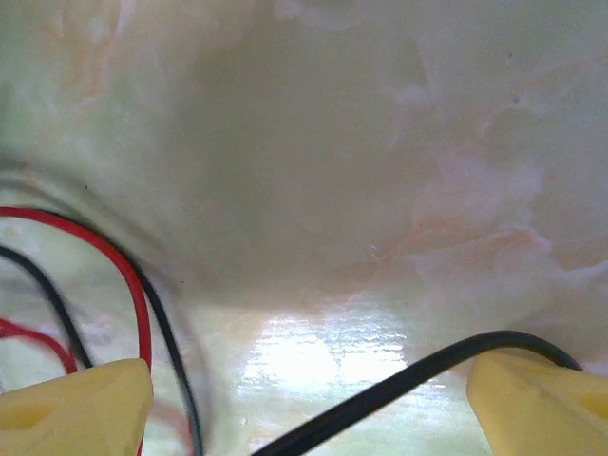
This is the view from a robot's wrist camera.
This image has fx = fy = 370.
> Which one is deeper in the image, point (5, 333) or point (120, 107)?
Point (5, 333)
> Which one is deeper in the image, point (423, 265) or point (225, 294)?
Point (225, 294)
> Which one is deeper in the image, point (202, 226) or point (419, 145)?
Point (202, 226)
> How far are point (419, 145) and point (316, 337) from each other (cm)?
5.8cm
